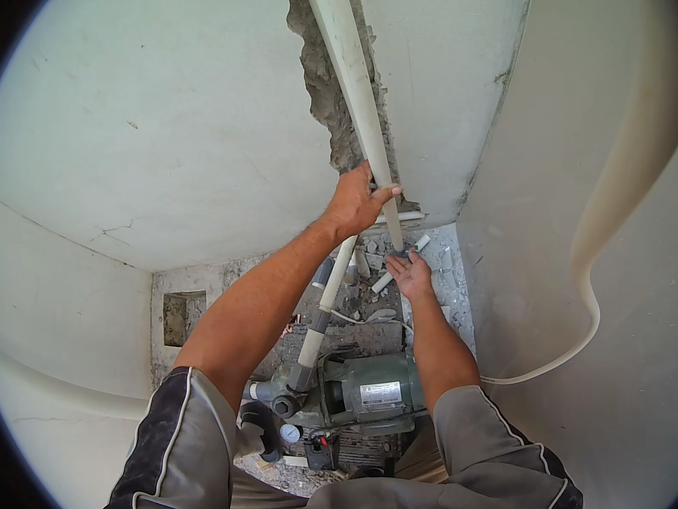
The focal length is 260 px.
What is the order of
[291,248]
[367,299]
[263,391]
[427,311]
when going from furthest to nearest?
[367,299]
[263,391]
[427,311]
[291,248]

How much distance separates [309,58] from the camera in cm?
25.7

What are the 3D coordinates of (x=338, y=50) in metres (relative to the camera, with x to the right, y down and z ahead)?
(-0.006, -0.180, 0.180)

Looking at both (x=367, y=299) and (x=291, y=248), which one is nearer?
(x=291, y=248)

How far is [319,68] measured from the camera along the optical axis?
27.8cm

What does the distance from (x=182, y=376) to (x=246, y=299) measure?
0.367 ft

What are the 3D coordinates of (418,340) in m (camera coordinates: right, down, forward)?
(0.146, 0.161, 0.452)

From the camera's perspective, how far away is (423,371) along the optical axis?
39.4 cm

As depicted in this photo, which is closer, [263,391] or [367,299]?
[263,391]

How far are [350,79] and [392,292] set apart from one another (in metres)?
0.626

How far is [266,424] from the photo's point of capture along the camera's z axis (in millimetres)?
680

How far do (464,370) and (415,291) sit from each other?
0.237 m

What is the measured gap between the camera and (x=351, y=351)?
633mm

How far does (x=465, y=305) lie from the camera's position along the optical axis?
0.672m

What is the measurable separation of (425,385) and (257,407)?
0.603 m

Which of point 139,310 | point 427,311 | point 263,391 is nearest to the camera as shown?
point 427,311

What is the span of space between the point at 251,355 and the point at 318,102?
0.345 metres

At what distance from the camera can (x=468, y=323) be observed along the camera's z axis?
2.128 feet

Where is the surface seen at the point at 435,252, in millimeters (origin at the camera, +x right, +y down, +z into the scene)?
(282, -5, 734)

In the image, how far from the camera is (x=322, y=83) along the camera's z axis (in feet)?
1.008

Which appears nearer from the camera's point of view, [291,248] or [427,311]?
[291,248]

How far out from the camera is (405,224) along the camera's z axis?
734 millimetres

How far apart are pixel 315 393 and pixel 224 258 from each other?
643mm
